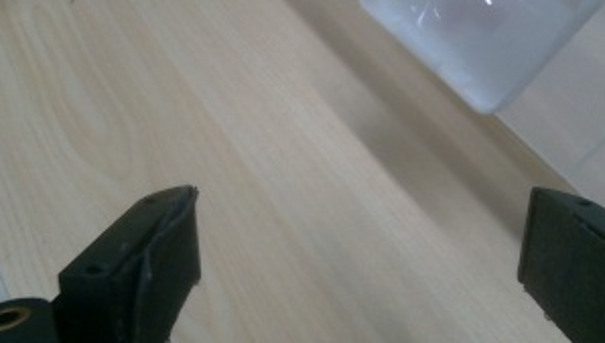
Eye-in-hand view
Input: With the spot at <360, 305> as zero, what's the depth of the spot at <313, 173> (centimeters)? Format: JSON
Output: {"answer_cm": 2.5}
Input: Depth of the spot at <307, 67> from the viewer (centimeters)? Format: JSON
Output: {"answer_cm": 21.7}
Input: Which is nearer in depth, the spot at <303, 139> or the spot at <407, 13>? Format: JSON
Output: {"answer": "spot at <407, 13>"}
Input: Camera distance of the spot at <206, 100> (centimeters)? Format: JSON
Output: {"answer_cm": 21.3}
Input: If you stretched a string from the spot at <360, 305> straight to the spot at <206, 100>, how long would it be (centimeters)? Format: JSON
Output: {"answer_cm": 11.8}
Input: Find the distance between the spot at <591, 37> and the camera. Use centimeters. Format: JSON
Output: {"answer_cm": 21.2}
Input: Now find how far the spot at <407, 13> is from the spot at <591, 37>. Use centimeters. Format: JSON
Output: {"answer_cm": 12.1}
